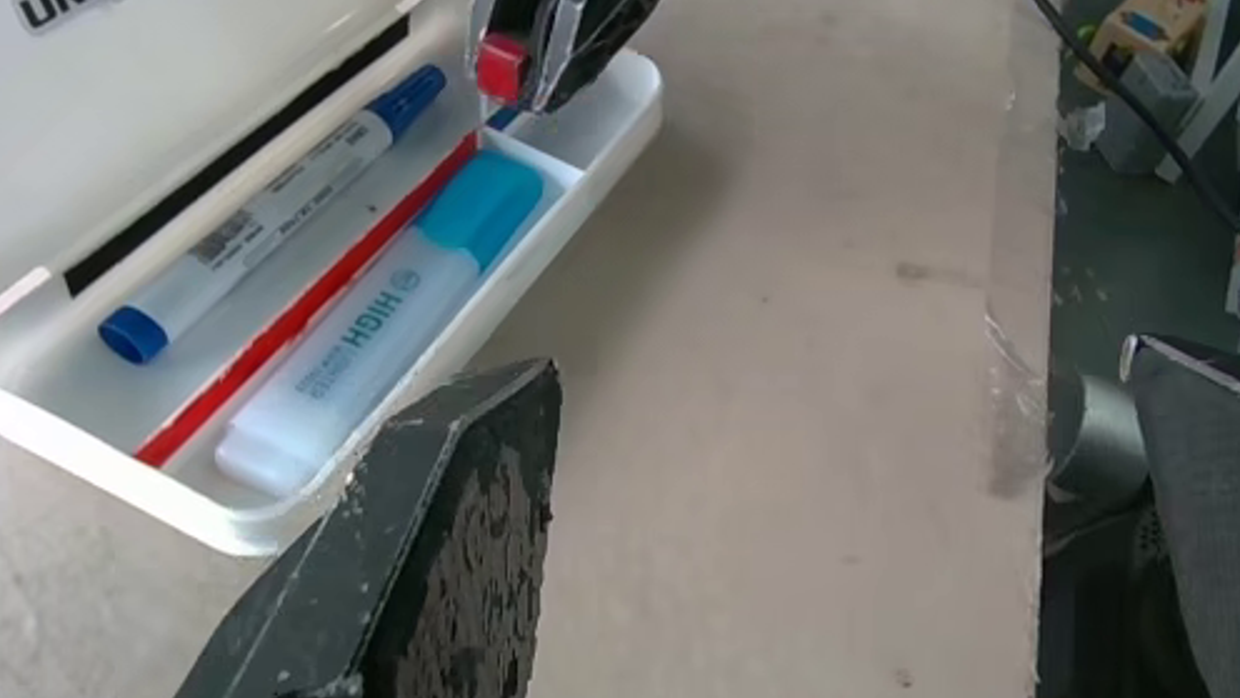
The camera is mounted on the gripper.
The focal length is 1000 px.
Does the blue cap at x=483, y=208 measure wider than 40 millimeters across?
No

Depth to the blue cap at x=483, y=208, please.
Along the camera's viewing axis, the blue cap at x=483, y=208 is 276 millimeters out.

